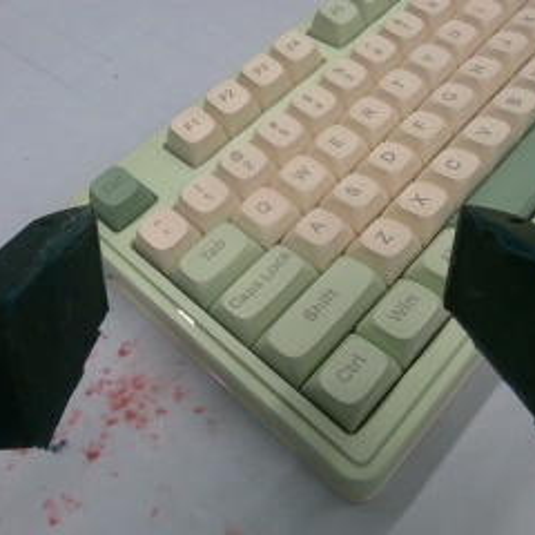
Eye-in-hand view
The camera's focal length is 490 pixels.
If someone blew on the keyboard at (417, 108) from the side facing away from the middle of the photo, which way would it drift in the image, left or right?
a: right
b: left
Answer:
b
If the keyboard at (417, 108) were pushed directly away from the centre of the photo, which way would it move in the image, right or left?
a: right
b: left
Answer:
a
